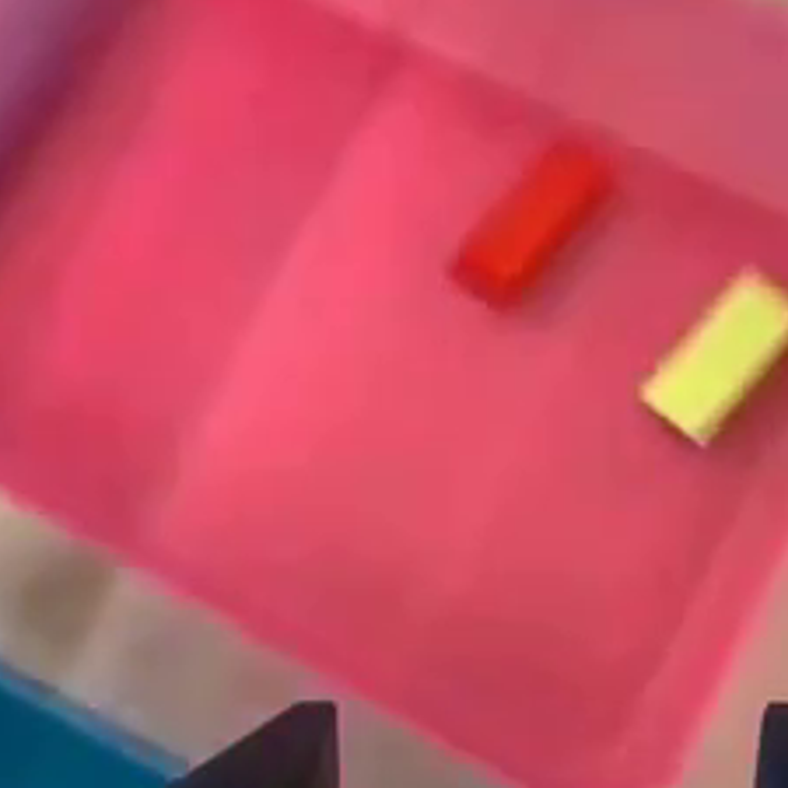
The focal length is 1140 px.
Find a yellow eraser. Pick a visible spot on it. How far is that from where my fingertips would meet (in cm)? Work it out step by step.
Where the fingertips would meet: at (571, 762), depth: about 11.0 cm
Yellow eraser: at (733, 344), depth: about 31.0 cm
Forward = object depth - fingertip depth = 31.0 - 11.0 = 20.0 cm
Right of the fingertips: about 6.3 cm
Down from the fingertips: about -7.9 cm
Distance = sqrt(forward^2 + right^2 + down^2) = sqrt(20.0^2 + 6.3^2 + (-7.9)^2) = 22.4 cm
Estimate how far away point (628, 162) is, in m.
0.330
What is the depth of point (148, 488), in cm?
32.5
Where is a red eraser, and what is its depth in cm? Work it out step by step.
Location: (555, 197)
Edge pixels: (474, 293), (591, 153)
Apparent span = sqrt((591 - 474)^2 + (293 - 153)^2) = 182 px
Real span: about 5.2 cm
Depth = focal length * real span / apparent span = 1140 * 5.2 / 182 = 32.6 cm
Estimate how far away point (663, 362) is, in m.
0.319
